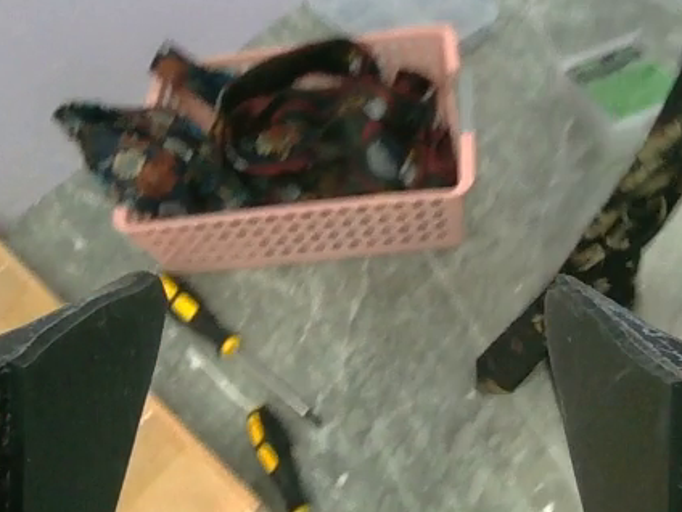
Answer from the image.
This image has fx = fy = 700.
sideways offset of the pink basket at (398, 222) from fingertips - Right: 0.019 meters
viewer distance to the pink basket - 0.563 meters
